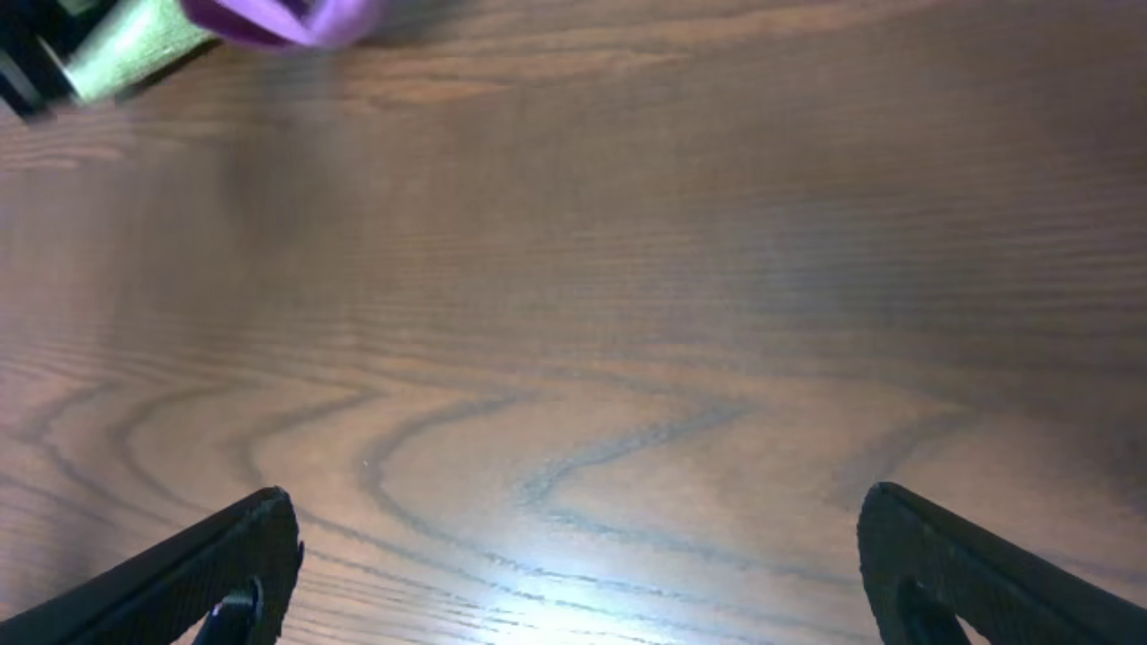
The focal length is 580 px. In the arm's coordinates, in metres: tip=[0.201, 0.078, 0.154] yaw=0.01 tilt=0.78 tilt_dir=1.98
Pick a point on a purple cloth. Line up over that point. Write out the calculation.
Purple cloth: at (276, 29)
Where the gripper would land: (711, 506)
Offset right in the image ≈ -0.228 m
Offset up in the image ≈ 0.265 m
Image right, in the arm's axes = (cos(yaw), sin(yaw)) = (cos(0.01), sin(0.01)) = (1.000, 0.010)
Image up, in the arm's axes = (-sin(yaw), cos(yaw)) = (-0.010, 1.000)
Move = offset right × image right + offset up × image up = -0.228 × (1.000, 0.010) + 0.265 × (-0.010, 1.000) = (-0.231, 0.263) m
Goal = tip + move = (0.201, 0.078) + (-0.231, 0.263) = (-0.030, 0.341) m
Length of the move = √((-0.231)² + 0.263²) = 0.350 m
Lined up to begin with (within 0.02 m)? 0.350 ≥ 0.02, so no
